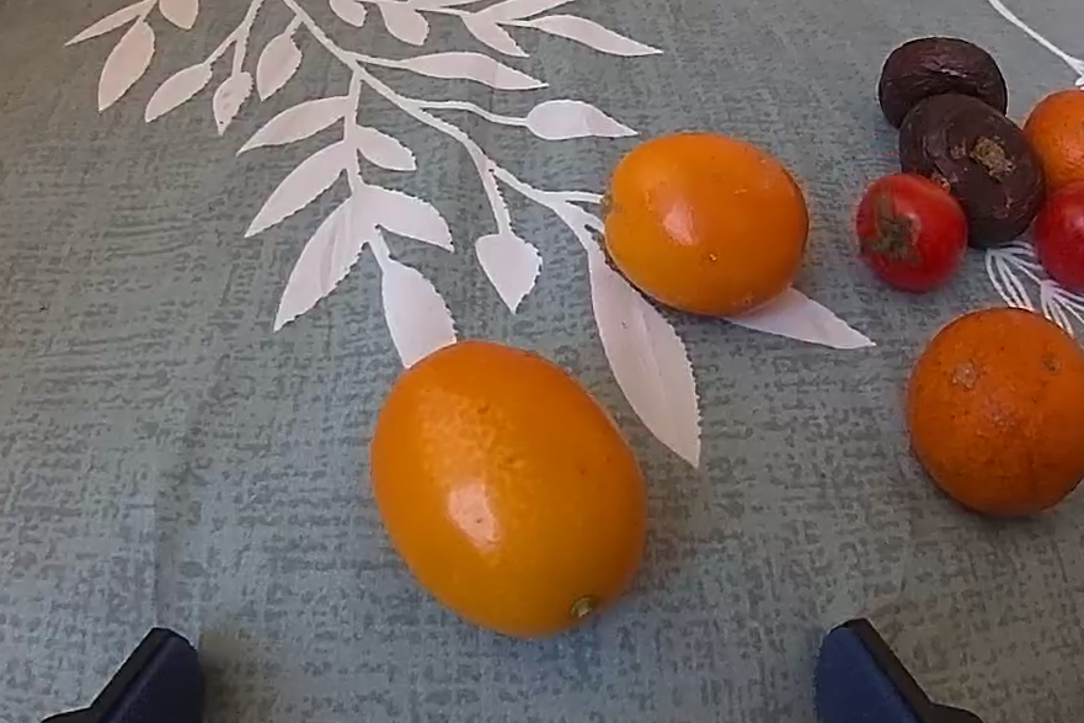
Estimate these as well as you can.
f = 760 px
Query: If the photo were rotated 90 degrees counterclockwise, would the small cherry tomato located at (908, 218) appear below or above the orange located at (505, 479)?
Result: Above
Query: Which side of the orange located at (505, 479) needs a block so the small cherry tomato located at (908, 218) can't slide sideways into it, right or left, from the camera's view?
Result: Right
